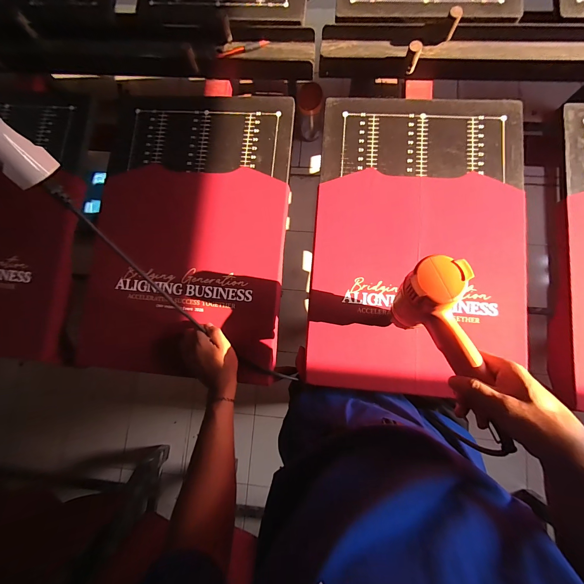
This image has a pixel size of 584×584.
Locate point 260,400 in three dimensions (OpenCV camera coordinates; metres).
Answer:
(-0.161, 0.550, 1.449)

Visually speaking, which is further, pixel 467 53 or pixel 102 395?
pixel 102 395

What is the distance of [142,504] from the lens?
47.08 inches

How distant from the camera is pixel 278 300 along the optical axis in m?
0.568

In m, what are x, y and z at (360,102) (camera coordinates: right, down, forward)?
(0.148, -0.409, 0.615)

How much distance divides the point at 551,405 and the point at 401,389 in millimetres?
274

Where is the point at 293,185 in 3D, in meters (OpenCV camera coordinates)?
(0.008, -0.574, 1.537)

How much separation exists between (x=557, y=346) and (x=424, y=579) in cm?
55.8

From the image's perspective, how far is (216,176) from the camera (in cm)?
60.5

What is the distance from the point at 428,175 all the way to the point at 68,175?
2.630 ft

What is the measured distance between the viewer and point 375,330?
548mm

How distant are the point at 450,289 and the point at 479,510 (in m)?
0.229

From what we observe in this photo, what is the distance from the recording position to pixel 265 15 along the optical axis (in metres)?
0.646

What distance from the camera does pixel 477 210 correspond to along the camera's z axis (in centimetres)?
56.6

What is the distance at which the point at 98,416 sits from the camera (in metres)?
1.500

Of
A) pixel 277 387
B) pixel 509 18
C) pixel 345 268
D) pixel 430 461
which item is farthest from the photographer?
pixel 277 387

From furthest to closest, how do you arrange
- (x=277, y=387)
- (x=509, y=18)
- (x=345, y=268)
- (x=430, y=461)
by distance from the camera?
(x=277, y=387) → (x=509, y=18) → (x=345, y=268) → (x=430, y=461)

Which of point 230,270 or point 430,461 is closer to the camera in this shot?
point 430,461

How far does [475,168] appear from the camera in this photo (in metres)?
0.579

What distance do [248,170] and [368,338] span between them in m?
0.423

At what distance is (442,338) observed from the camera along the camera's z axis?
0.353 meters

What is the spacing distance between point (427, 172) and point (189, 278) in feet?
1.747

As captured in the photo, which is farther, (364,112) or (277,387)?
(277,387)
